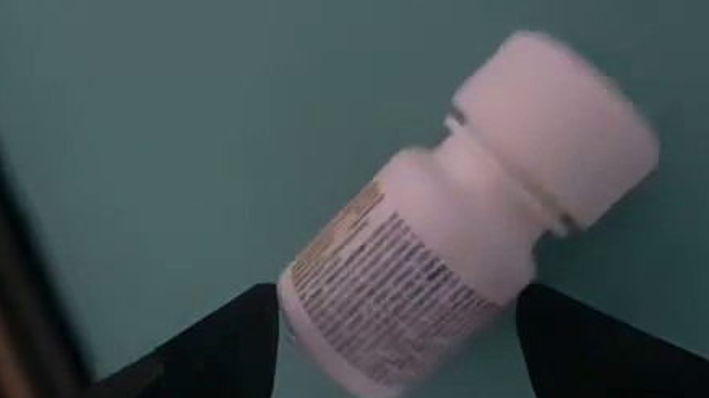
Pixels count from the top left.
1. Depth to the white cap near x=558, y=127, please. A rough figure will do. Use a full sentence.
Along the camera's viewing axis, the white cap near x=558, y=127 is 0.08 meters out.
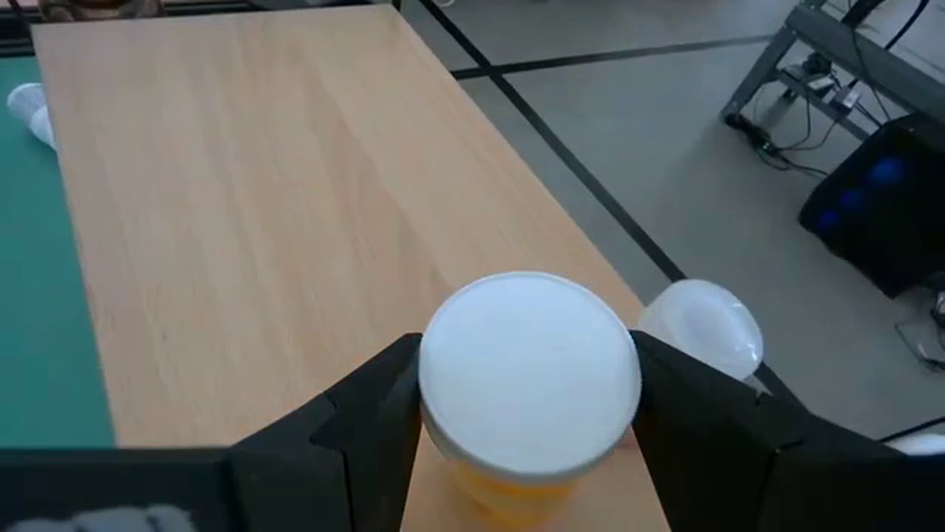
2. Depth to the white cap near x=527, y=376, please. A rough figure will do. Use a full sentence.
Along the camera's viewing axis, the white cap near x=527, y=376 is 0.09 meters out.
